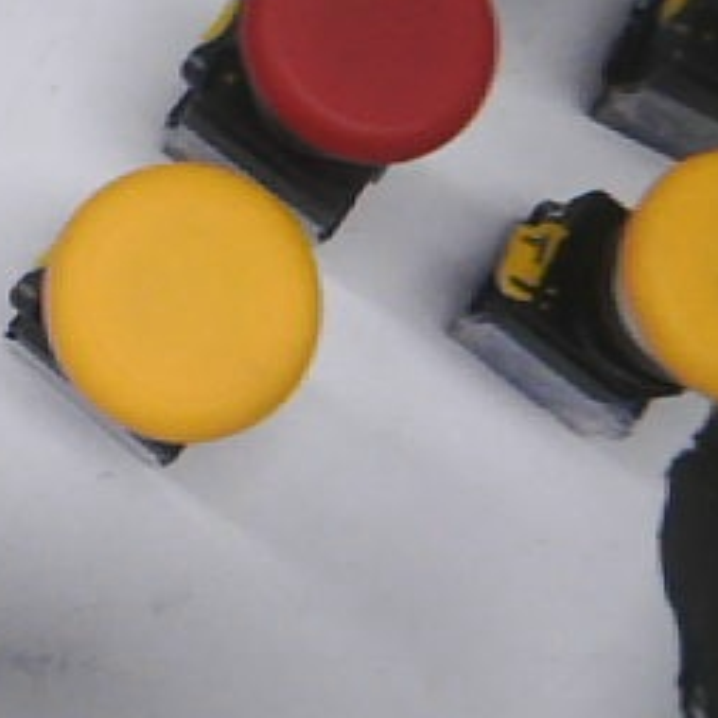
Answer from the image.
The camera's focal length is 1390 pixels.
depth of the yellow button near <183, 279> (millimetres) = 188
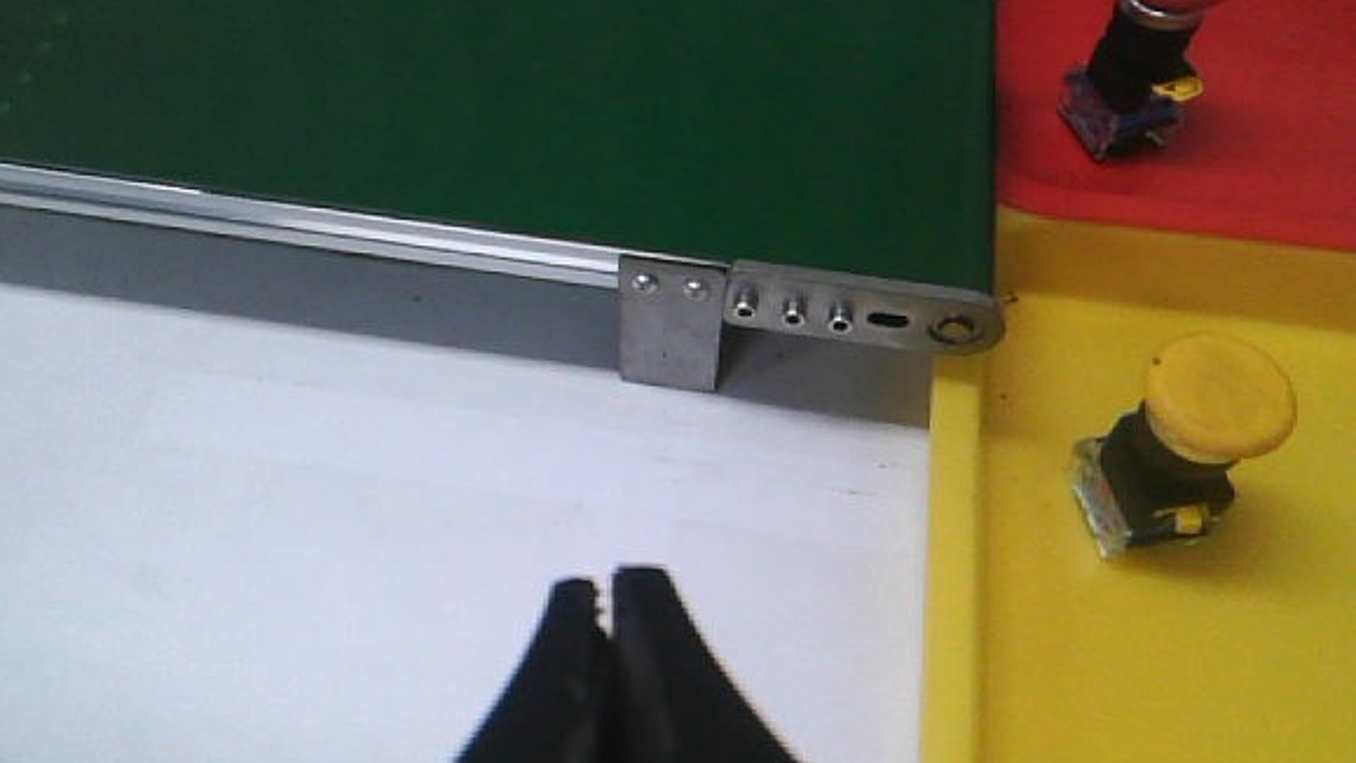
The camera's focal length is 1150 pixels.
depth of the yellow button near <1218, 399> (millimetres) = 304
